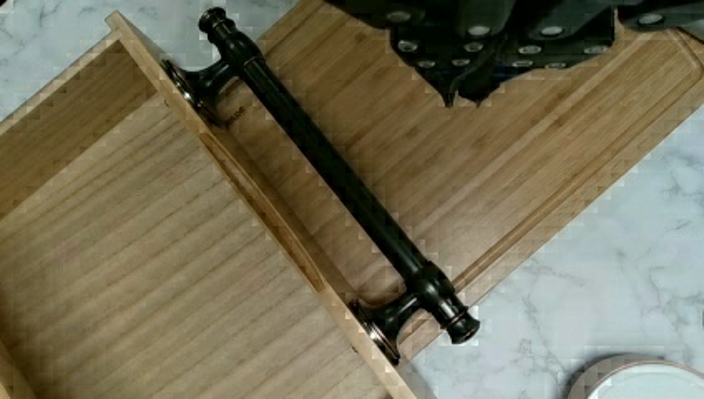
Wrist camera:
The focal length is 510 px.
Q1. What distance separates point (299, 311) from the camera, in centimetres? No need to be exact.
A1. 43 cm

Q2. Camera distance of point (367, 226), in centimetres? No need to be exact.
A2. 37 cm

Q3. From where this photo was taken, how far away is point (540, 150), in centimetres? No need to be exact.
A3. 43 cm

Q4. i need the depth for point (606, 93)
In centimetres, please. No need to be exact.
A4. 43 cm

